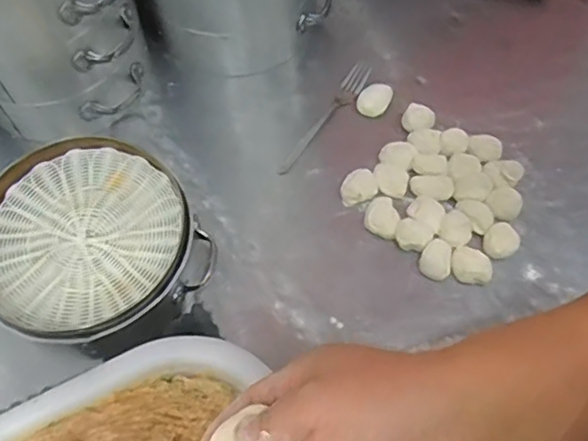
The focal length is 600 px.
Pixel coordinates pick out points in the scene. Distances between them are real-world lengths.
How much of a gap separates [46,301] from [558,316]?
15.90 inches

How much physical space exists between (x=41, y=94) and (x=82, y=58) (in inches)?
2.31

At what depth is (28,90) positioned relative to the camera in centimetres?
58.5

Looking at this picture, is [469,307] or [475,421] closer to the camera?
[475,421]

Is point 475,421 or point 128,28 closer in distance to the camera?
point 475,421

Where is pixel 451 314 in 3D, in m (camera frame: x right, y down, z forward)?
(0.145, 0.087, 0.556)

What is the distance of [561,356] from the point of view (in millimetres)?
284

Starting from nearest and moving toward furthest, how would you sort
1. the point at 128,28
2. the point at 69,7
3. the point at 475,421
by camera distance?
the point at 475,421, the point at 69,7, the point at 128,28

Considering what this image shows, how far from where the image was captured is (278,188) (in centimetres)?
62.4

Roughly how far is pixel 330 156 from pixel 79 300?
11.27 inches

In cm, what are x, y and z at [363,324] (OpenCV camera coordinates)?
(6.4, 9.6, 55.8)

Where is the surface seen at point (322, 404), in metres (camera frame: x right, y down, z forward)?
(0.014, 0.089, 0.289)

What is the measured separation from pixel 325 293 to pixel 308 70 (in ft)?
0.985

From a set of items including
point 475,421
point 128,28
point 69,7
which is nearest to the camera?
point 475,421

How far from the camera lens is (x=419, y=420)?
28.0 cm

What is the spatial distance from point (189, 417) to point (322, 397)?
5.81 inches

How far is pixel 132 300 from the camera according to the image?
51.5cm

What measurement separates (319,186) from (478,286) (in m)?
0.184

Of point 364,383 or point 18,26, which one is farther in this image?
point 18,26

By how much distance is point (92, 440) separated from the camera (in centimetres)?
39.0

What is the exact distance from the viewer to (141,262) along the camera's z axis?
531mm

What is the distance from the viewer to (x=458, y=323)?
55.2 cm

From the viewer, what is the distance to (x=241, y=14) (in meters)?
0.649
